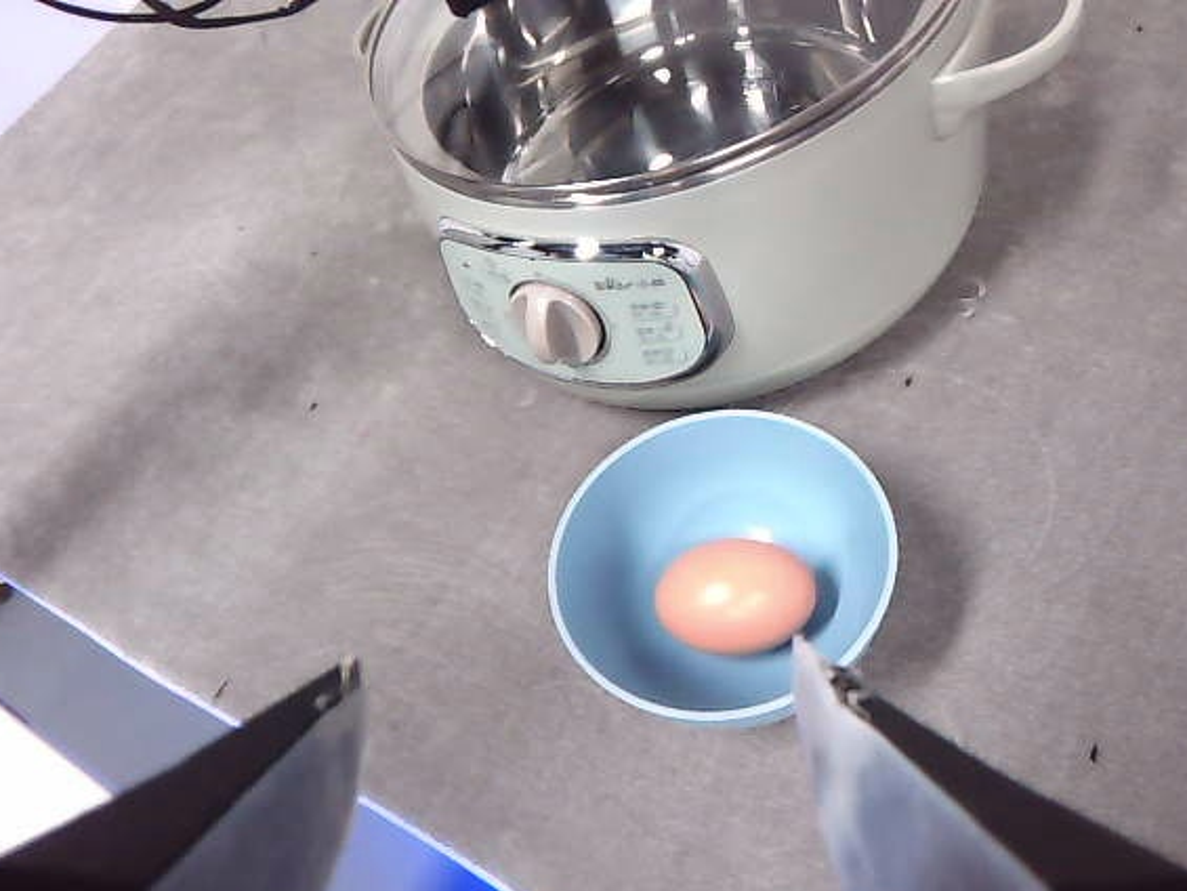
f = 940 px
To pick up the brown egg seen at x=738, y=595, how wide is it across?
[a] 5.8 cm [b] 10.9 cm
a
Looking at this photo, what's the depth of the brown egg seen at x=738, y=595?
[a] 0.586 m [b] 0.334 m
b
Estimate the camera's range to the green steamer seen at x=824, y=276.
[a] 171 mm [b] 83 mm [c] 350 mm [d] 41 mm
c
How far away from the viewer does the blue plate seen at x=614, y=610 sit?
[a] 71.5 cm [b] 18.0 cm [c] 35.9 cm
c
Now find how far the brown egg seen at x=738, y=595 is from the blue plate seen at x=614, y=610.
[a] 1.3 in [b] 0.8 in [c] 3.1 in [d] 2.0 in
d
